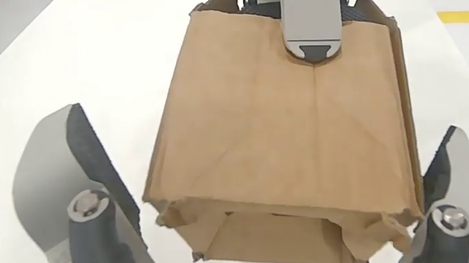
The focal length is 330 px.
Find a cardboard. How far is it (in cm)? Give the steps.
Location: (278, 158)
Edges: (161, 119), (414, 132)
Apparent span = sqrt((414 - 161)^2 + (132 - 119)^2) = 253 px
True span ≈ 8.2 cm
Depth = focal length * true span / apparent span = 330 * 8.2 / 253 = 10.7 cm
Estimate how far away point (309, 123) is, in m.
0.106
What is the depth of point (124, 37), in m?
0.434
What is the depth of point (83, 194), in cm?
7.9
